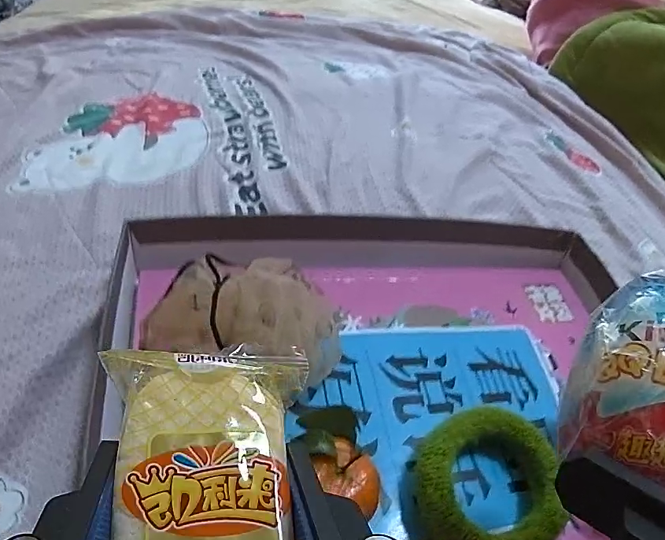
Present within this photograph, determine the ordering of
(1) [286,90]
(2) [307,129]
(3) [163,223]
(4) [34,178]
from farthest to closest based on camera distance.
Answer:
1. (1) [286,90]
2. (2) [307,129]
3. (4) [34,178]
4. (3) [163,223]

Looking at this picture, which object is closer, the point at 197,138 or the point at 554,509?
the point at 554,509

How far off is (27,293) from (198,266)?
0.356 feet

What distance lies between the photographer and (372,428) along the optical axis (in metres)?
0.211

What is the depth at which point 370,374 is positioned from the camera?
0.763 ft

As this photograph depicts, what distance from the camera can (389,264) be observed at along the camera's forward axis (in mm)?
291

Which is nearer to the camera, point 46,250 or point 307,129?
point 46,250

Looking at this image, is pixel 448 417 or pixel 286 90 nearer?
pixel 448 417

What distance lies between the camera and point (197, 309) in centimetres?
19.1

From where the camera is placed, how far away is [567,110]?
0.561 metres

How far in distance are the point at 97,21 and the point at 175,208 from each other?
1.596 ft

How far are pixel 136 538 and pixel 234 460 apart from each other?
0.088 ft

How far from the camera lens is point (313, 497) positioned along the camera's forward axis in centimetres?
9.2

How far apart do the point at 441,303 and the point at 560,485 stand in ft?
0.567

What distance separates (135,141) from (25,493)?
0.282 meters

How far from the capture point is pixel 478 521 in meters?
0.185

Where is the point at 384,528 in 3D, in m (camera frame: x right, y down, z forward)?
(0.026, 0.102, 0.177)

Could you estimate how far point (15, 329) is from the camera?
20.7 cm

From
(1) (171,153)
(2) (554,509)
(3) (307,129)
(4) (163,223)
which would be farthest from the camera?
(3) (307,129)

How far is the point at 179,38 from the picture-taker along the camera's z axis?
557 mm

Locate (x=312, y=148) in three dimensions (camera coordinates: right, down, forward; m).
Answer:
(-0.013, -0.097, 0.384)

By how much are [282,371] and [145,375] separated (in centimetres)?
3.5

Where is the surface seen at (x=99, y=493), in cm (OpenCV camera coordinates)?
(-4.5, 4.5, 8.2)
